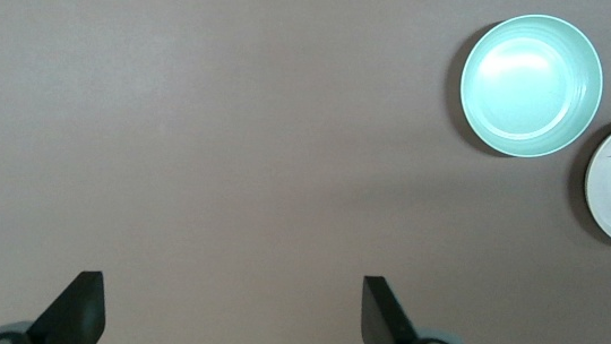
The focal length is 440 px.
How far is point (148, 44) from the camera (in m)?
0.628
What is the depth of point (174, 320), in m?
0.666
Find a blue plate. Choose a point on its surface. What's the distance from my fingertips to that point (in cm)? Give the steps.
Where the fingertips would meet: at (234, 297), depth ≈ 16.4 cm
Blue plate: at (533, 70), depth ≈ 62.6 cm
Forward = object depth − fingertip depth = 62.6 − 16.4 = 46.2 cm
Right of the fingertips ≈ 40.1 cm
Down from the fingertips ≈ -15.0 cm
Total distance = √(forward² + right² + down²) = √(46.2² + 40.1² + (-15.0)²) = 63.0 cm
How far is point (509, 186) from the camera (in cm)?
64.7
